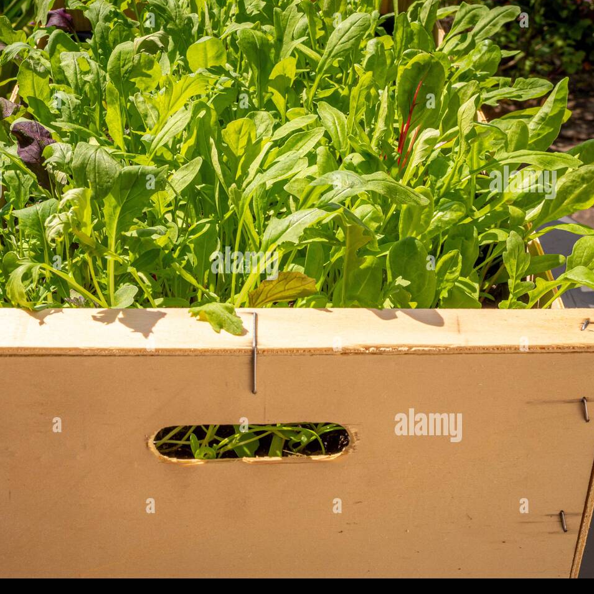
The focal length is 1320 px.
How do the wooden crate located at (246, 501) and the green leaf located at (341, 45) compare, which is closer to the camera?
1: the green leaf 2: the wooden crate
2
